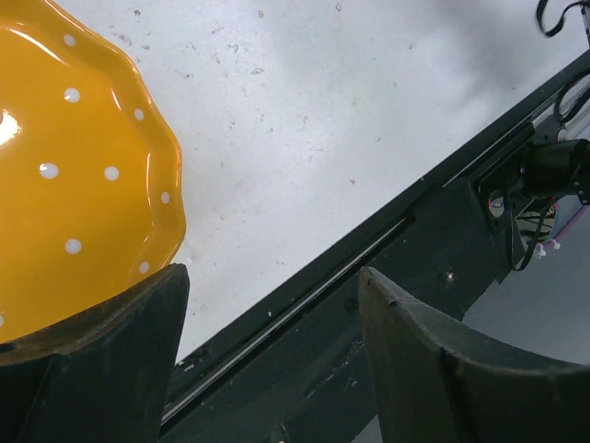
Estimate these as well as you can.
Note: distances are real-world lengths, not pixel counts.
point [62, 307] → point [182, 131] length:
5.5 in
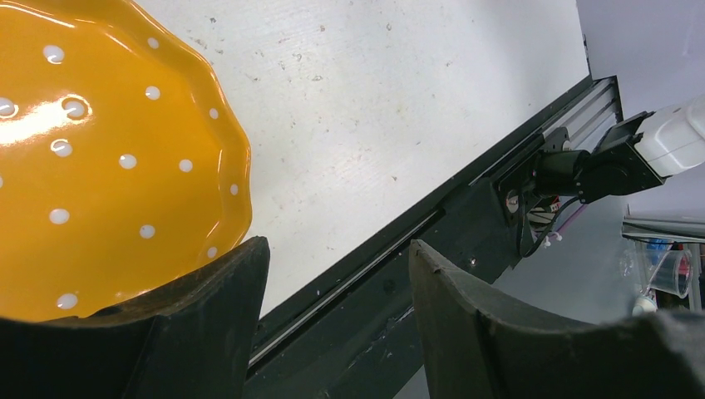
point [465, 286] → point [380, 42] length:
12.4 in
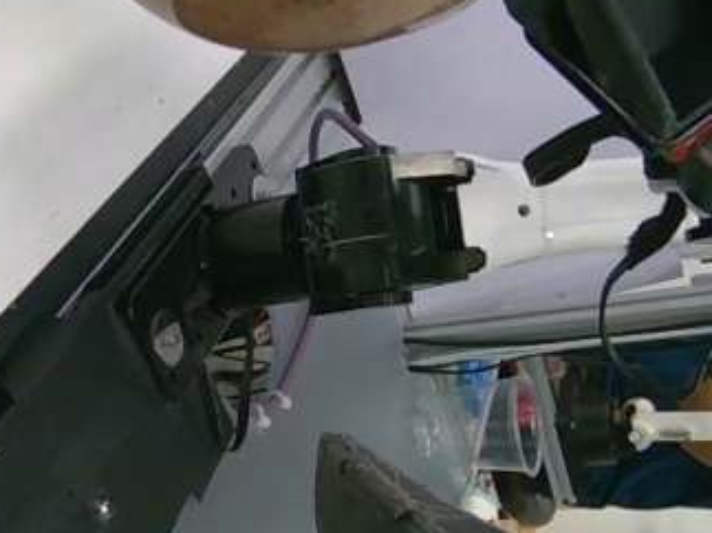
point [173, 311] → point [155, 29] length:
6.7 in
